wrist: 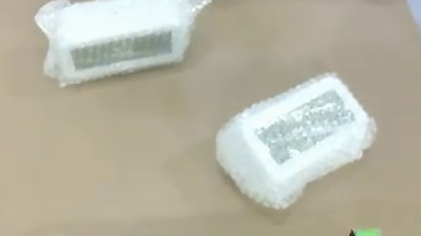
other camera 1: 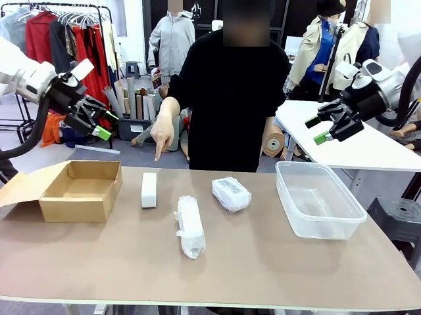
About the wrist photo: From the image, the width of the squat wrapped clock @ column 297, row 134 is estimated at 88 mm.
